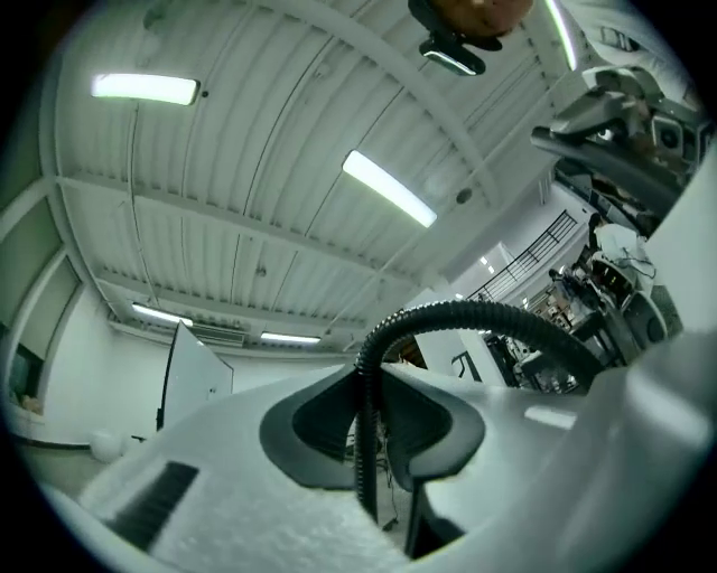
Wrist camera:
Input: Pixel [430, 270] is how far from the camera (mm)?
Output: 2923 mm
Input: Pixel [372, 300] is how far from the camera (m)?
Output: 3.508 m
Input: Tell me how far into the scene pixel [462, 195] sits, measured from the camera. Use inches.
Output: 62.6 in
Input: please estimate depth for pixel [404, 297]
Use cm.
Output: 326.1 cm
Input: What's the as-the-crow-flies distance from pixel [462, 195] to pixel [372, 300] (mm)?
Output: 2499 mm
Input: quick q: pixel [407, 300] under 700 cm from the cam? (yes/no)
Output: yes
